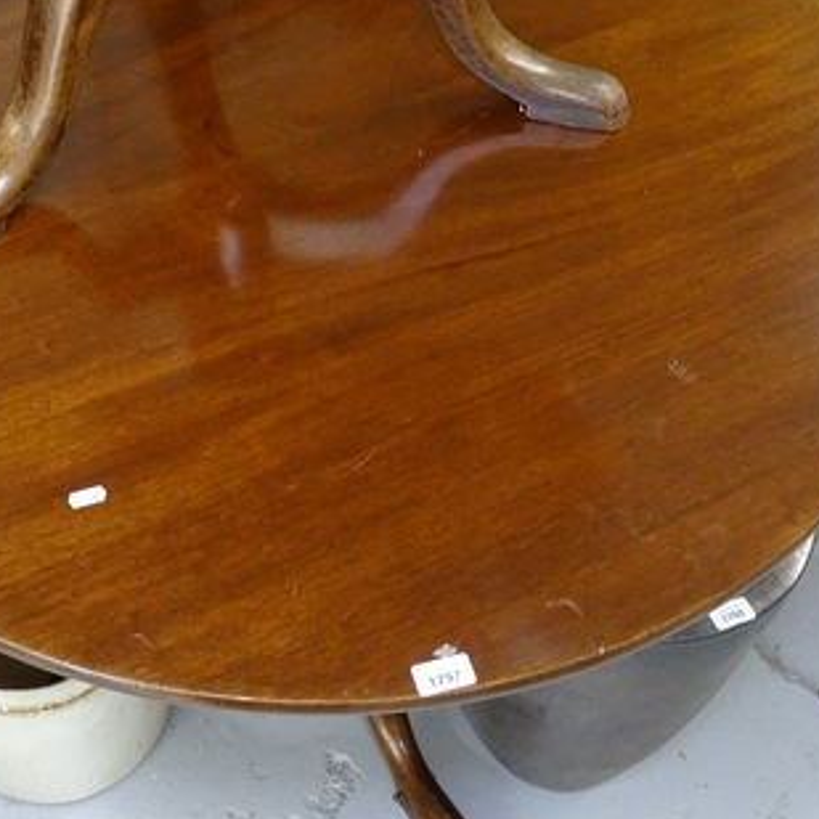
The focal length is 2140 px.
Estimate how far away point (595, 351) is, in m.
1.500
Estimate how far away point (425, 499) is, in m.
1.425
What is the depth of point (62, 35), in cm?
151.5
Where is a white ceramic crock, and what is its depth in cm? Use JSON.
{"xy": [33, 727], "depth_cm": 189.0}
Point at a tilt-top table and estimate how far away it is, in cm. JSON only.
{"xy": [314, 292], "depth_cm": 153.4}
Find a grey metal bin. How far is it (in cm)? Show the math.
Position in the image: (629, 693)
Endpoints: (504, 764), (812, 549)
Apparent size = √((812 - 504)² + (764 - 549)²) = 376 px
Physical size ≈ 33.1 cm
Distance = focal length × physical size / apparent size = 2140 × 33.1 / 376 = 188.4 cm
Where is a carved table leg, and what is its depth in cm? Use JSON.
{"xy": [59, 41], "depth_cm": 151.7}
